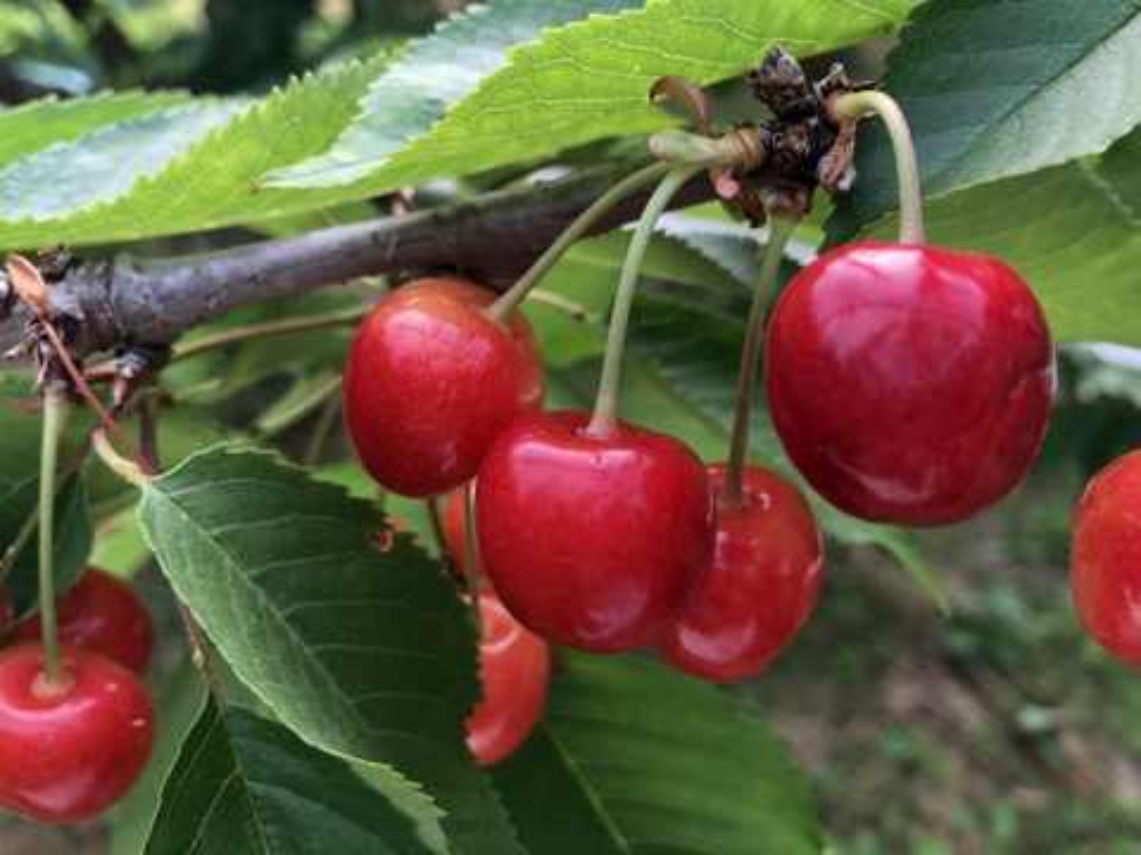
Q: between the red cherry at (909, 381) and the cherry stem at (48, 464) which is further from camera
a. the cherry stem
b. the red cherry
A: a. the cherry stem
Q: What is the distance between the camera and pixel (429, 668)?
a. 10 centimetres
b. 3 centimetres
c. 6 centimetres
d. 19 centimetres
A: d. 19 centimetres
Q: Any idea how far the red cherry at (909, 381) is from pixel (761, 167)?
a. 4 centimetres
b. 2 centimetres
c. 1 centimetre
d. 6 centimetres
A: a. 4 centimetres
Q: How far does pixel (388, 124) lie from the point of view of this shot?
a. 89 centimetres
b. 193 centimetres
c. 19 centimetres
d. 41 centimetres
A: c. 19 centimetres
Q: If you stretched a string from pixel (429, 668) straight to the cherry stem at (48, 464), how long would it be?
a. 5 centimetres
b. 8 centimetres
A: a. 5 centimetres
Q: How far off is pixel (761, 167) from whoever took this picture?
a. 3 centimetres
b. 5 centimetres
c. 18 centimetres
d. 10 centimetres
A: c. 18 centimetres
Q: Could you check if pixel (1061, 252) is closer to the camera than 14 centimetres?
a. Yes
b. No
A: b. No
